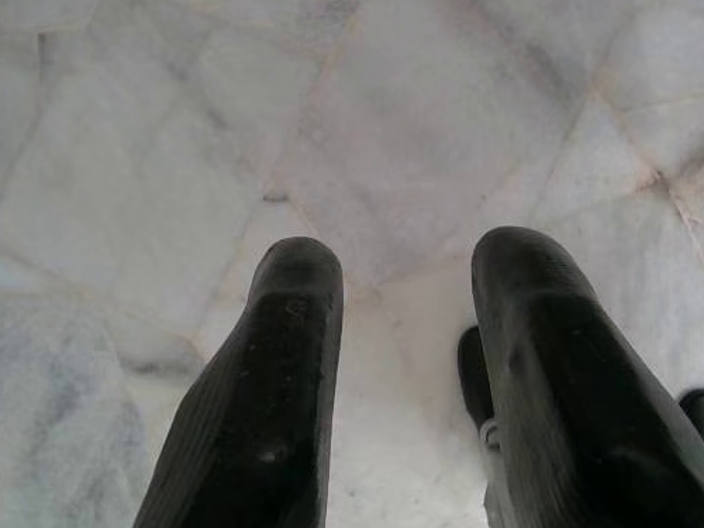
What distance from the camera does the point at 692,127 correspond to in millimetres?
666

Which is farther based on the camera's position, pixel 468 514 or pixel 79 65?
pixel 79 65

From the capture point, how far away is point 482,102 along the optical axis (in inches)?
27.20

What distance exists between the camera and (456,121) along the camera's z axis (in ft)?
2.27

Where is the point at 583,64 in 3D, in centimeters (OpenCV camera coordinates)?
(28.7, -24.8, 68.3)

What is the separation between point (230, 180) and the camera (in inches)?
28.18

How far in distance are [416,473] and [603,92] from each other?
0.51 meters

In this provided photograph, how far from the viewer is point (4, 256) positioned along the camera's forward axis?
0.74 metres

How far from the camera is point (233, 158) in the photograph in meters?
0.72

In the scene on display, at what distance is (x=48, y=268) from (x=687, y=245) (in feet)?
2.59

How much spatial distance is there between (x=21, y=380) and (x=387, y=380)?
18.05 inches

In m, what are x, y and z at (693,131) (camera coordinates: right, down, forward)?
(0.414, -0.161, 0.665)

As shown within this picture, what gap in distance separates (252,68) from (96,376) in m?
0.43

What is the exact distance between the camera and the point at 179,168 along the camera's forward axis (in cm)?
72.4

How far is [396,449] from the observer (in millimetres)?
671

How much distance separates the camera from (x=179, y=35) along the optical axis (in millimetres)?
738

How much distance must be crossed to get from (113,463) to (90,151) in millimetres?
394

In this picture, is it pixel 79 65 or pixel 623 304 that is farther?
pixel 79 65

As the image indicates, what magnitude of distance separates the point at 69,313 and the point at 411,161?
18.49 inches

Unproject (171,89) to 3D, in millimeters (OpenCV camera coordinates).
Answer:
(-236, -228, 733)
